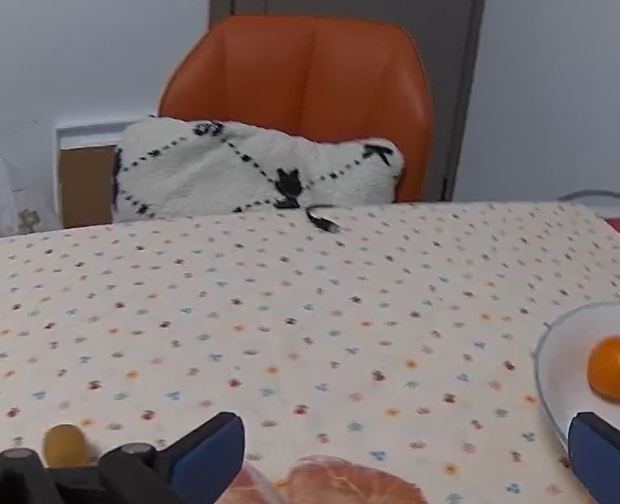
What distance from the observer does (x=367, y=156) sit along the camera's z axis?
0.829 meters

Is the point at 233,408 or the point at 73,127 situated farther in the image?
the point at 73,127

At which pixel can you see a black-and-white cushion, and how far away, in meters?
(254,176), 0.830 meters

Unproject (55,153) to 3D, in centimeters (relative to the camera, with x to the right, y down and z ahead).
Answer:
(-78.1, -30.2, 150.9)

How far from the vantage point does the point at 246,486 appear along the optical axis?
226 millimetres

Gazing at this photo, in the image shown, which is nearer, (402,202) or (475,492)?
(475,492)

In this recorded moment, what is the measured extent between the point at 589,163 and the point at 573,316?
3.450ft

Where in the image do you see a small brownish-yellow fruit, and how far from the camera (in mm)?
(65,446), 241 mm

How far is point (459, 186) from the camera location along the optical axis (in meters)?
1.870

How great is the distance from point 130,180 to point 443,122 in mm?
1264

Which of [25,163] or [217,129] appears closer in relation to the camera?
[217,129]

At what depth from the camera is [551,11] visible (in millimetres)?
1280

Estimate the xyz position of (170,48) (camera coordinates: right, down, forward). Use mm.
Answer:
(-434, -604, 1516)

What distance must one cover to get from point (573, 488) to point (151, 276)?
0.333 metres

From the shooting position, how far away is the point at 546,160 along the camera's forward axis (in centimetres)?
136.4

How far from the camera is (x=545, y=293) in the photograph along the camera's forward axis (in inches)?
16.18

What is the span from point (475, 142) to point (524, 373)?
154.5 centimetres

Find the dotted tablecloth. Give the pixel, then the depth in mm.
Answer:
(269, 314), 378 mm

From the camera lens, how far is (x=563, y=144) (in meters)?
1.290

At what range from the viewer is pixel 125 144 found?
0.852m
